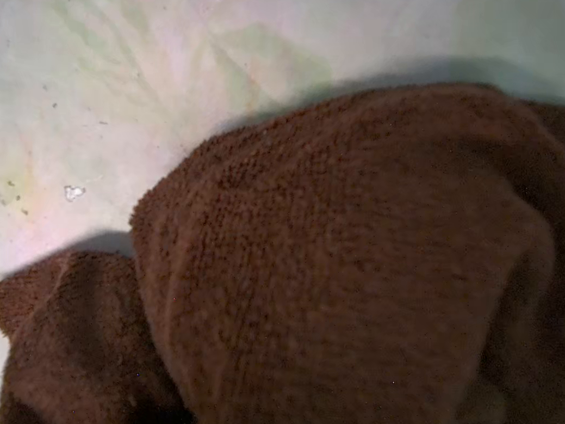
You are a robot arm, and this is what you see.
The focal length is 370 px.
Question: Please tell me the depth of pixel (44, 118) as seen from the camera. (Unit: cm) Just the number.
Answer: 10.5

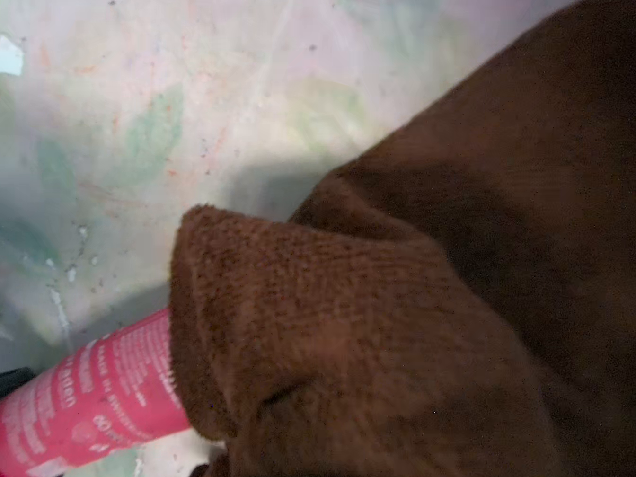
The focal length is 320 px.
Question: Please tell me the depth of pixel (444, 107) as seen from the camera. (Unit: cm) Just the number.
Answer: 8.6

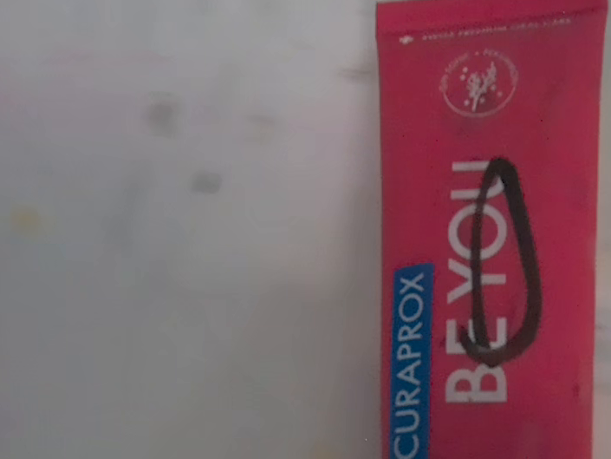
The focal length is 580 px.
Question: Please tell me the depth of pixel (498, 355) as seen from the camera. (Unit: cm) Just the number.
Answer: 8.2

